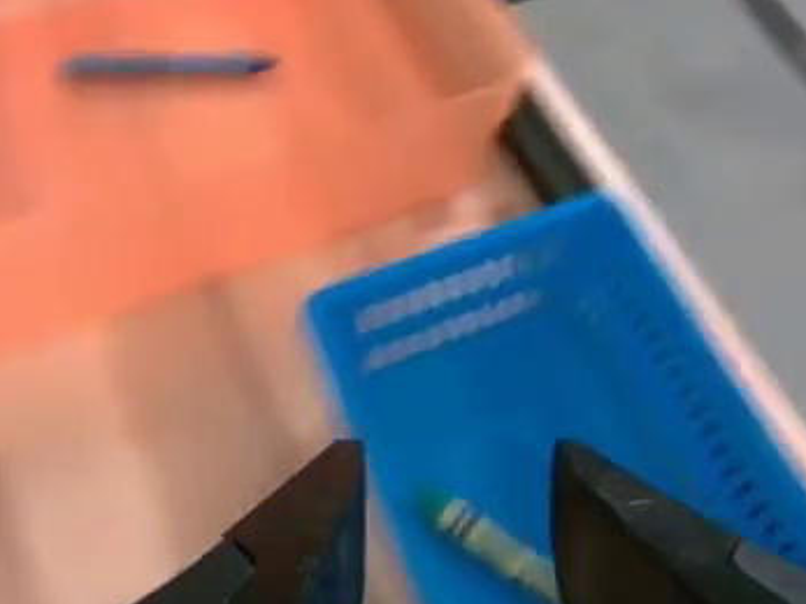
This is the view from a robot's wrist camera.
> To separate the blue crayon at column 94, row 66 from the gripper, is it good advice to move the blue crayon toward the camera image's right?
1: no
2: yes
1
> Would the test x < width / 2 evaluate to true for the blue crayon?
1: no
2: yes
2
